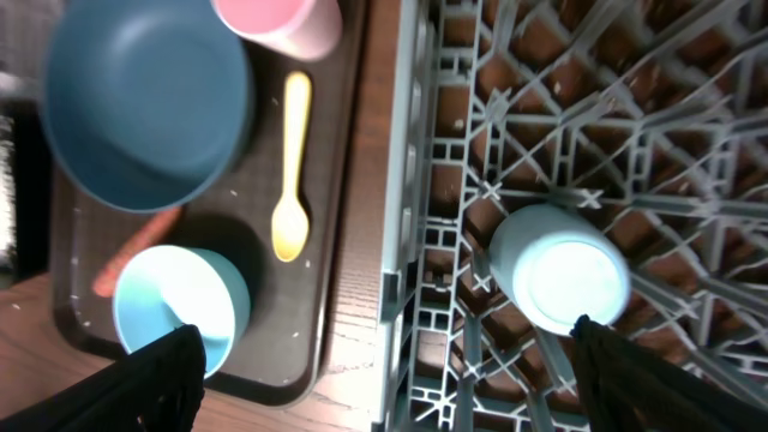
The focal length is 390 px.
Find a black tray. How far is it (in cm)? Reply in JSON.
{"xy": [270, 371], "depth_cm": 36.2}
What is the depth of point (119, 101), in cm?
37.1
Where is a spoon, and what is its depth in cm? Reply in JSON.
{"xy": [289, 216], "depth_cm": 33.8}
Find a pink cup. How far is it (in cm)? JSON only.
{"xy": [294, 25], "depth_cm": 24.7}
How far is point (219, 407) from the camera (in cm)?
38.0
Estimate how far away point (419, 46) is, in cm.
23.3
